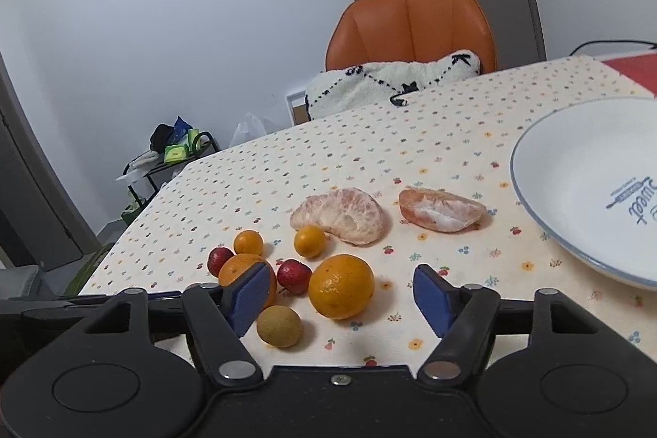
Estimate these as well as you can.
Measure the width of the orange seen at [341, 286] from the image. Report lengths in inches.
1.5

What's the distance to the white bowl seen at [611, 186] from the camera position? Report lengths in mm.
196

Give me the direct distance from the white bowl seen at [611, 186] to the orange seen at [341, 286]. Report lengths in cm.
20.1

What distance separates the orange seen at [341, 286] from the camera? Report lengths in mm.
188

